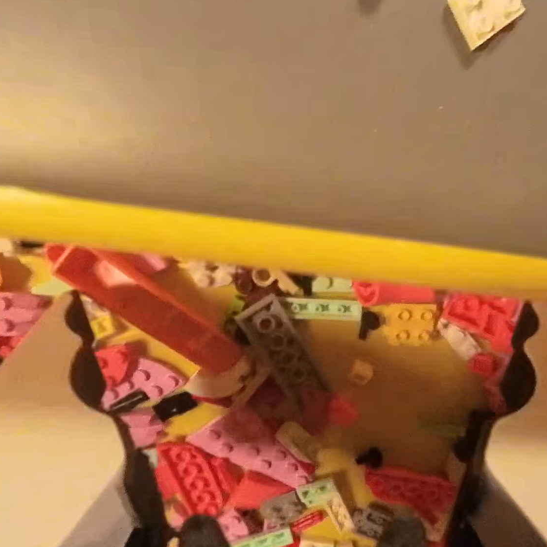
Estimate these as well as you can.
When you look at this photo, can you tell me which of the two, the spot at (344, 359) or the spot at (3, 467), is positioned farther away from the camera that took it?
The spot at (344, 359).
distance from camera to the spot at (424, 444)? No need to be exact.
0.16 metres.
From where the camera stands, is the spot at (25, 43) or the spot at (99, 373) closer?
The spot at (99, 373).
Report the depth value at the spot at (125, 34). No need to be exact.
0.14 metres.
Determine the distance from the spot at (344, 359) to the spot at (260, 202). No need to be exact.
0.07 metres.
How far is the spot at (260, 202) from where the picture was taken? No need to be exact.
0.14 metres.
Q: distance between the spot at (125, 34) and the spot at (25, 43)? No need to be exact.
0.03 metres.
